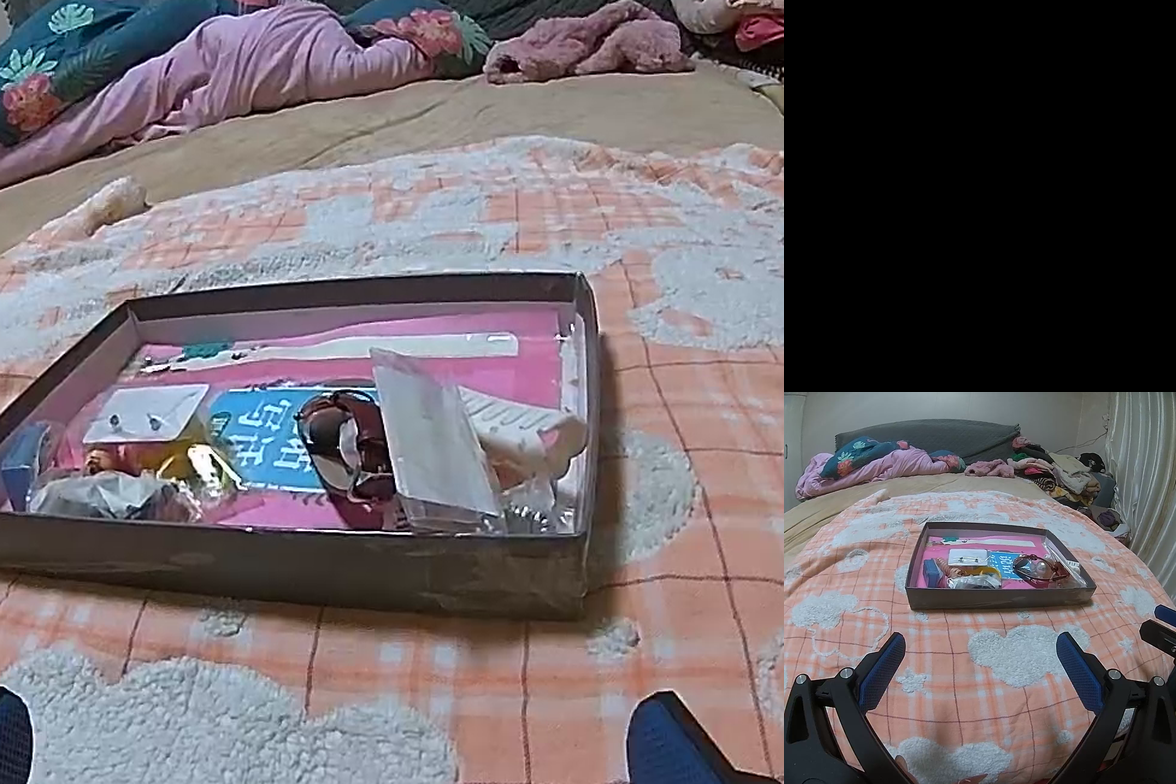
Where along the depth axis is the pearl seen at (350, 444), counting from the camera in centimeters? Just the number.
29.8

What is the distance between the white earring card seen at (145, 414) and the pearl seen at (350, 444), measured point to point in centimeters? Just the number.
12.1

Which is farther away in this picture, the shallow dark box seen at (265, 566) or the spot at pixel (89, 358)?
spot at pixel (89, 358)

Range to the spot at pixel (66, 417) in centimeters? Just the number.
41.8

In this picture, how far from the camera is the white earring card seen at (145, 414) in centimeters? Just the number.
35.5

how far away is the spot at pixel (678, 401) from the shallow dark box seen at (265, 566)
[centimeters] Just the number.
21.6

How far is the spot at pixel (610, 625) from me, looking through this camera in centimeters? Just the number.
24.2

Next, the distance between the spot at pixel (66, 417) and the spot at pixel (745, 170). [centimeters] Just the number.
68.4

